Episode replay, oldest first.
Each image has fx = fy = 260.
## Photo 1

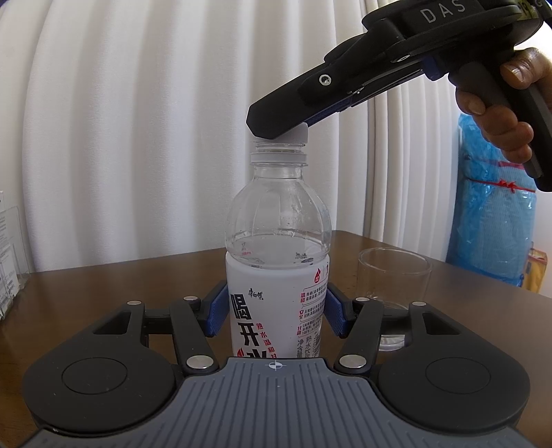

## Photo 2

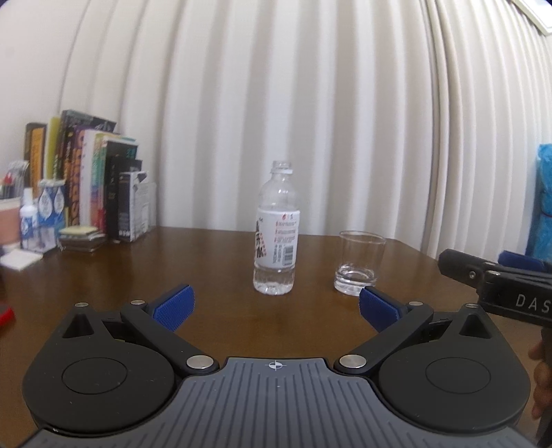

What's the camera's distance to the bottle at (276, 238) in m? 0.329m.
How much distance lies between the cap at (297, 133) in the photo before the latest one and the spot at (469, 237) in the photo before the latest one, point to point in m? 1.415m.
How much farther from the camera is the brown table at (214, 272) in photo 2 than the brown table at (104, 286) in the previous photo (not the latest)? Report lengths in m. 0.092m.
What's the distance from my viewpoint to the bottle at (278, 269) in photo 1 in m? 0.121m.
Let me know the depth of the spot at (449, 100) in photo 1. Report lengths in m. 0.939m.
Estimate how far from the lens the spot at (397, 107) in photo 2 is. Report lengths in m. 0.700m.
